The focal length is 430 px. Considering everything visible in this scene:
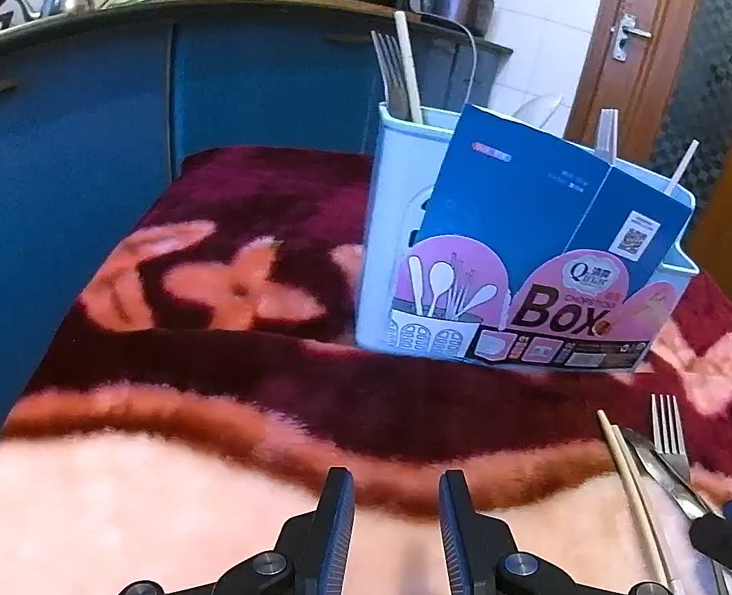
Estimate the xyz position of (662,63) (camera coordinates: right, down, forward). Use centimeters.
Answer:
(90.5, -80.9, 99.5)

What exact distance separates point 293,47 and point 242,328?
1.847 feet

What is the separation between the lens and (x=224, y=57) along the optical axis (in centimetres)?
51.9

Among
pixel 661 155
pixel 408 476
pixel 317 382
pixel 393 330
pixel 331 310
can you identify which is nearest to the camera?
pixel 408 476

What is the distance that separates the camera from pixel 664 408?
0.632 feet

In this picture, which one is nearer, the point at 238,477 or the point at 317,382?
the point at 238,477

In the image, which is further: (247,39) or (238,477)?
(247,39)

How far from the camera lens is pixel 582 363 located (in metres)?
0.223

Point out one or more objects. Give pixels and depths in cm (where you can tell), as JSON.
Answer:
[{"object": "wooden door", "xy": [725, 66]}, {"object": "fork", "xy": [389, 73], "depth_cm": 18.9}]

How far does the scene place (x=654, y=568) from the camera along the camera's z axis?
0.124 metres

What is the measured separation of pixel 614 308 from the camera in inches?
7.70

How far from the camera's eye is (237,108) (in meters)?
0.588

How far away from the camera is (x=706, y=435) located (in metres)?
0.189

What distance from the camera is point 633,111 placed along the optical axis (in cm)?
113.0

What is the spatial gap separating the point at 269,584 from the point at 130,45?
0.554 m

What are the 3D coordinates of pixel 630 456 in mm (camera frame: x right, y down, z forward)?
(127, 72, 169)

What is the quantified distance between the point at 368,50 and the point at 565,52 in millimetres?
856

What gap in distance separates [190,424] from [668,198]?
0.232 meters
